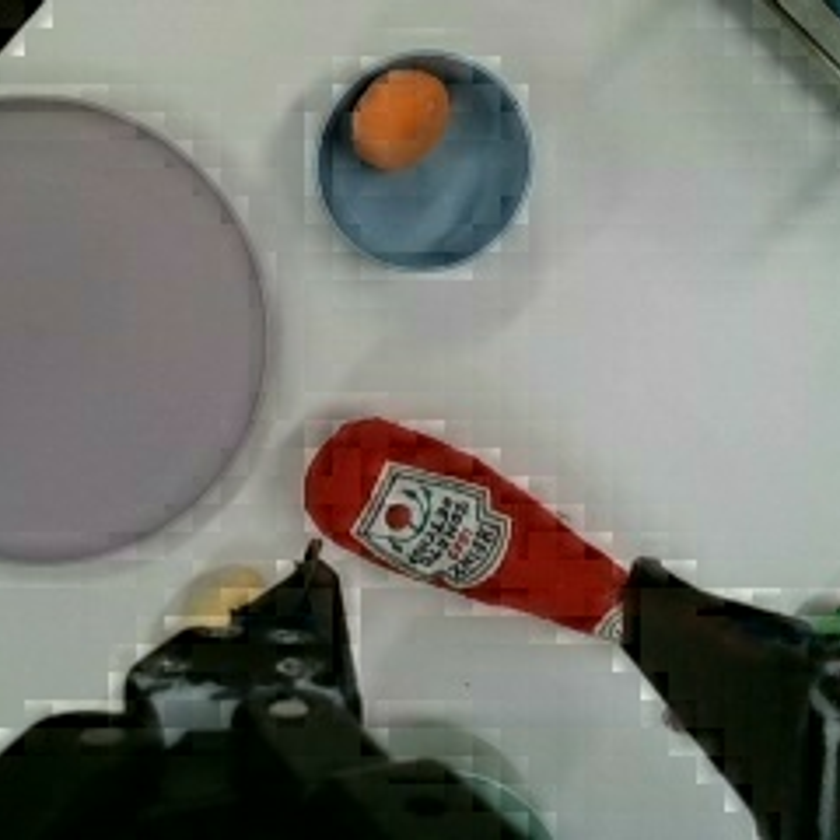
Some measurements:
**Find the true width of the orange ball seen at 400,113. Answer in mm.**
~50 millimetres.

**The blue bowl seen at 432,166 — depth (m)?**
~0.572 metres.

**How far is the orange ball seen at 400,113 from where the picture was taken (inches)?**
~22.1 inches.

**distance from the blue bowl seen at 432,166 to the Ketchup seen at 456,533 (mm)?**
~194 millimetres.

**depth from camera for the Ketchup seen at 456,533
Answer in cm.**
~54.7 centimetres.

